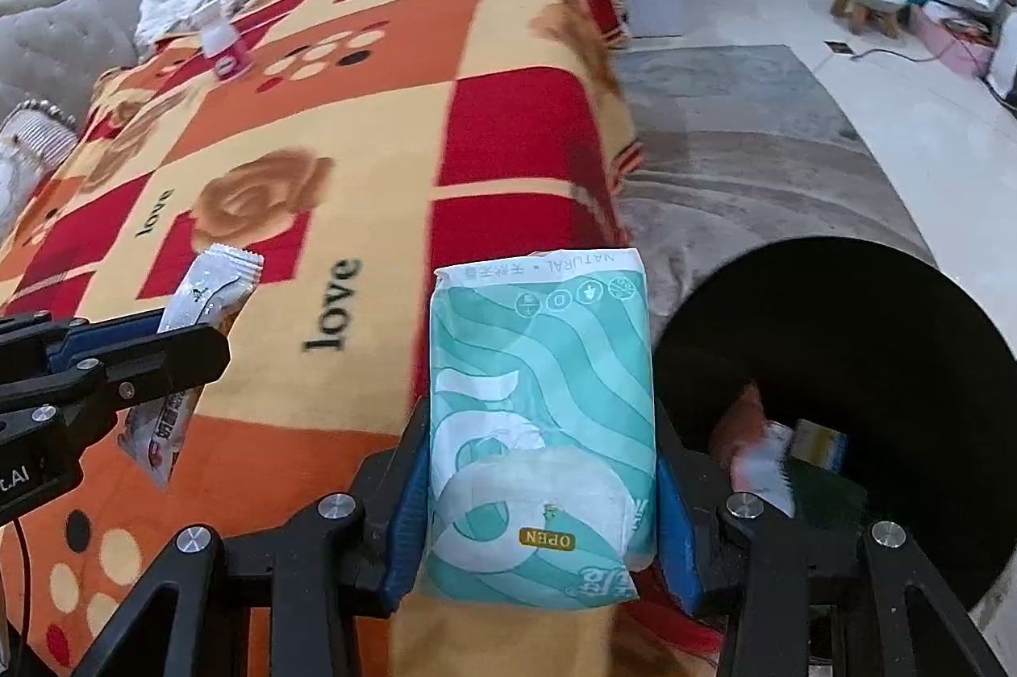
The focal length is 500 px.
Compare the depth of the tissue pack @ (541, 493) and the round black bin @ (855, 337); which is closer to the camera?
It's the tissue pack.
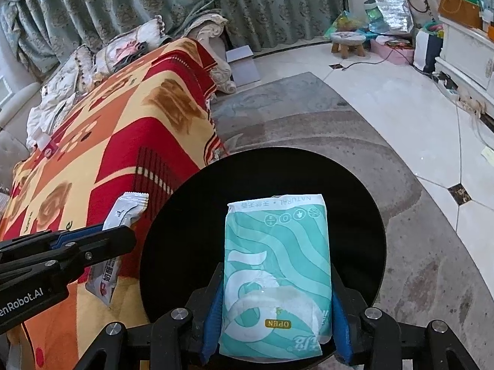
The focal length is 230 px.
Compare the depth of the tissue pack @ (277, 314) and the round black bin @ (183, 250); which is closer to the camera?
It's the tissue pack.
